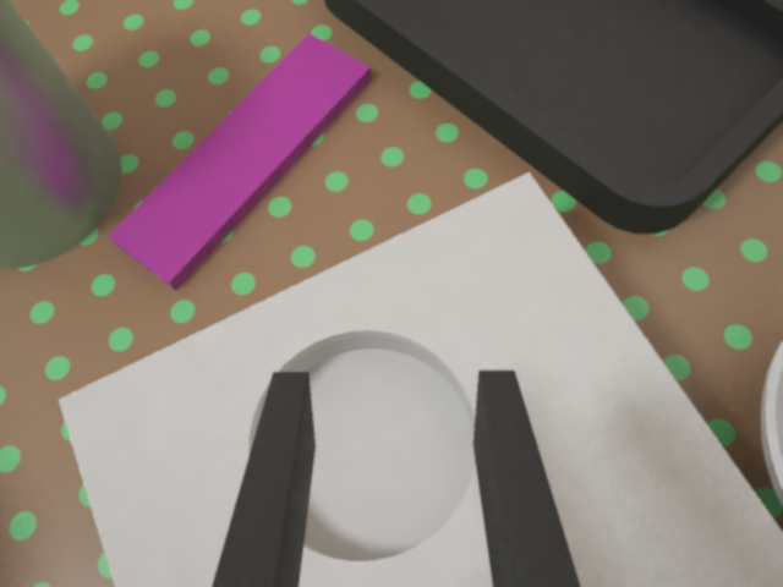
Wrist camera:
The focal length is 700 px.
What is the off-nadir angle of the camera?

24 deg.

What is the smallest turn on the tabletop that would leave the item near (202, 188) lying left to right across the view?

52 deg.

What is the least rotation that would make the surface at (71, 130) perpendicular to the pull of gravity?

90 deg.

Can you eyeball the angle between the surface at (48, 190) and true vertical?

0 deg.

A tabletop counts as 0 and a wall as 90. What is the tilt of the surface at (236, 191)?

0 deg.

